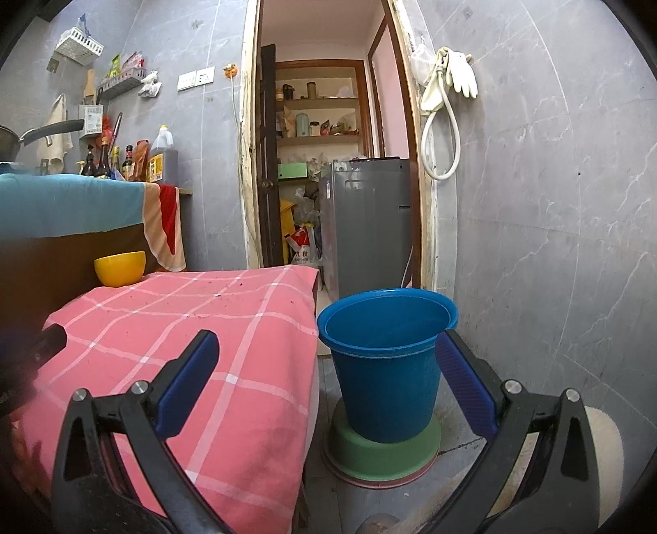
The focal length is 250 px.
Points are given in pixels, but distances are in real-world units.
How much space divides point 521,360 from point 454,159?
0.732 meters

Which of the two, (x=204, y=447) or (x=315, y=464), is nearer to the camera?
(x=204, y=447)

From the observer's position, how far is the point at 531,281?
531mm

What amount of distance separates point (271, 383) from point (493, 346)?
0.837 m

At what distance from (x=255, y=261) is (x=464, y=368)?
0.921 m

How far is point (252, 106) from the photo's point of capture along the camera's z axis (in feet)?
2.744

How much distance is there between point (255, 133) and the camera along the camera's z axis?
35.33 inches

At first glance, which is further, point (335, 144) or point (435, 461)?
point (335, 144)

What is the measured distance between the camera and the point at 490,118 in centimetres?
59.5

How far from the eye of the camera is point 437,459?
469 millimetres

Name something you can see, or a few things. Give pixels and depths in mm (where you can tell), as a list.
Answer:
- grey appliance (366, 230): 1315 mm
- blue bucket (386, 362): 341 mm
- green basin (382, 452): 419 mm
- yellow bowl (120, 268): 401 mm
- pink checked cloth (196, 325)

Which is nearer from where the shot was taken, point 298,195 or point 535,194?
point 535,194

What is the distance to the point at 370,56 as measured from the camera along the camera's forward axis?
1.677 meters

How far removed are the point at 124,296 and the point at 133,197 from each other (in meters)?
0.290

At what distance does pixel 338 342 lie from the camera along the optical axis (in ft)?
1.238

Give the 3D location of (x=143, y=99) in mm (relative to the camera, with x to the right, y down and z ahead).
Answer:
(-815, -736, 740)

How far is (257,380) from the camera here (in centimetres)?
20.0

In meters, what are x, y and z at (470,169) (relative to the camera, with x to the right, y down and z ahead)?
(0.548, -0.344, 0.783)
